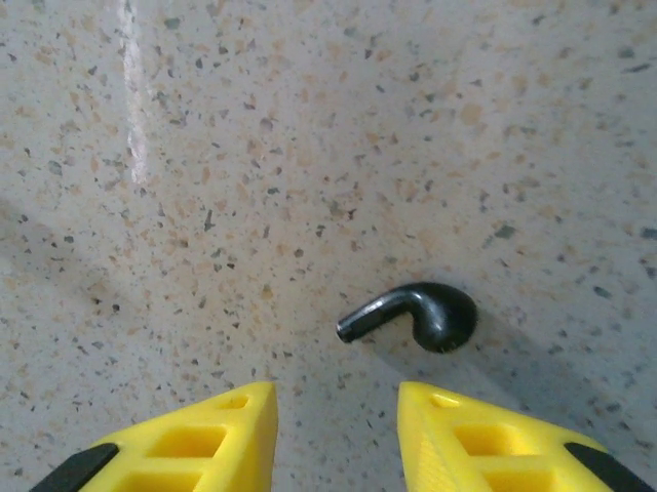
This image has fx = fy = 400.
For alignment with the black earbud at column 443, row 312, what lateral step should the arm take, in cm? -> right 2.4
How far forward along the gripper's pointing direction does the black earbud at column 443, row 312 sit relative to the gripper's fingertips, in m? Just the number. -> 0.006
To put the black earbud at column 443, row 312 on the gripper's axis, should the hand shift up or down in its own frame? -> up
